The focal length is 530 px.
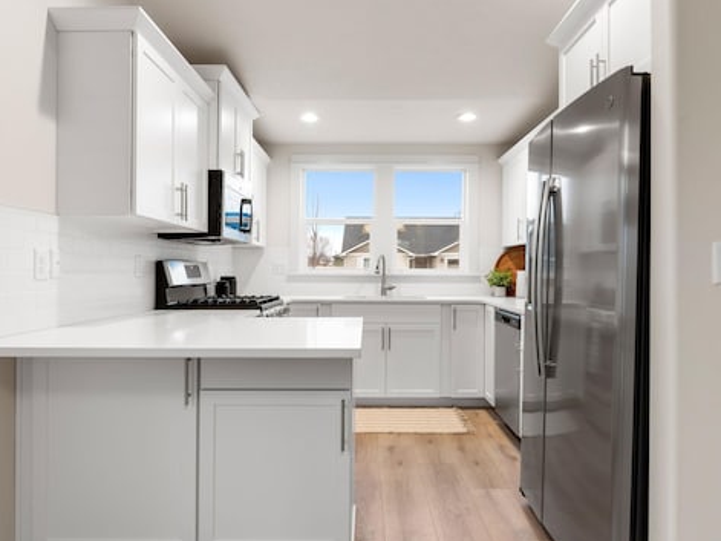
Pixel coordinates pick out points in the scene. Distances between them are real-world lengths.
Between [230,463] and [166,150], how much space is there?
4.75ft

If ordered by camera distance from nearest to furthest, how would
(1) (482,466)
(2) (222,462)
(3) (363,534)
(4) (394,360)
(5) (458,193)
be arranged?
(2) (222,462) < (3) (363,534) < (1) (482,466) < (4) (394,360) < (5) (458,193)

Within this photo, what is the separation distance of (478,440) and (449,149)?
2.73 m

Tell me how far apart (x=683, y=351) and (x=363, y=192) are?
384cm

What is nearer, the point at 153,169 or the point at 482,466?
the point at 153,169

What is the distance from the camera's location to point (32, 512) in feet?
5.92

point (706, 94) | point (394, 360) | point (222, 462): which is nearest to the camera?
point (706, 94)

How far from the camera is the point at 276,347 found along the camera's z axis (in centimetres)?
160

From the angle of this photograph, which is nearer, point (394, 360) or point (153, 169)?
point (153, 169)

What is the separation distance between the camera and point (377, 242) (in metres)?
5.02

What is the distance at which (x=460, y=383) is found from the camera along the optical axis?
4.28m

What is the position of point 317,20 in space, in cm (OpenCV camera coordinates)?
(-22, -129, 273)

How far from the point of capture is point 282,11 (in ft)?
8.72

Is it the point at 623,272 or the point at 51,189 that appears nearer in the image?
the point at 623,272

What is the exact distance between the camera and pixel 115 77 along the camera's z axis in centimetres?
209

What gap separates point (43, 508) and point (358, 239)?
142 inches

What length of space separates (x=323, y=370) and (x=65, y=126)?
1.41 metres

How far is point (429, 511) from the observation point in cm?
240

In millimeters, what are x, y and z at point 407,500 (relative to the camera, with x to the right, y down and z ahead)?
(228, 1105, 2517)

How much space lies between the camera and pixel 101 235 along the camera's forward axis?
8.17 feet

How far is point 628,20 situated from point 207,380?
6.34 ft

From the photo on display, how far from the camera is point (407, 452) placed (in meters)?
3.20

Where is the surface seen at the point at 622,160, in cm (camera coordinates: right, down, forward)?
(80, -34, 161)
